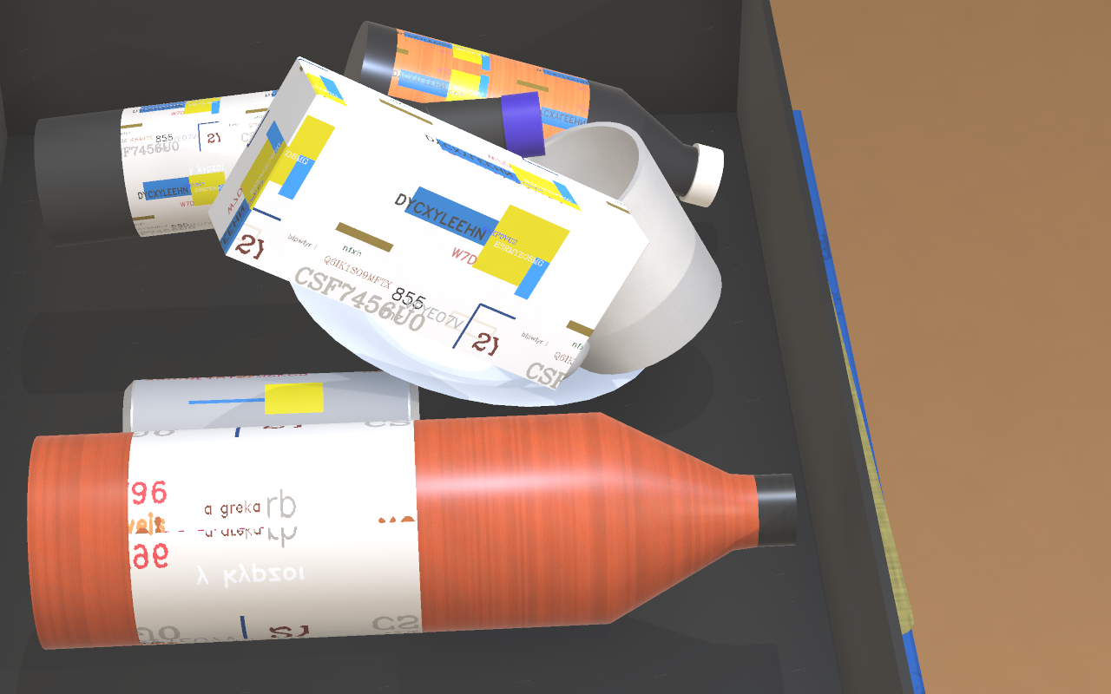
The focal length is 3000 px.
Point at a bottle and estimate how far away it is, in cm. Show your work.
Position in the image: (374, 527)
Edge pixels: (28, 543), (796, 509)
Span in pixels = sqrt((796 - 28)**2 + (543 - 509)**2) = 769 px
True span ~ 31.2 cm
Depth = focal length * true span / span in pixels = 3000 * 31.2 / 769 = 121.7 cm
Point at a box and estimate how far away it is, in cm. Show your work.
Position in the image: (425, 225)
Edge pixels: (245, 147), (606, 311)
Span in pixels = sqrt((606 - 245)**2 + (311 - 147)**2) = 397 px
True span ~ 17.4 cm
Depth = focal length * true span / span in pixels = 3000 * 17.4 / 397 = 131.5 cm
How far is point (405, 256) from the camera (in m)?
1.271
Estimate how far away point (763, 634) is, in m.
1.320
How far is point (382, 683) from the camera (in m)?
1.297
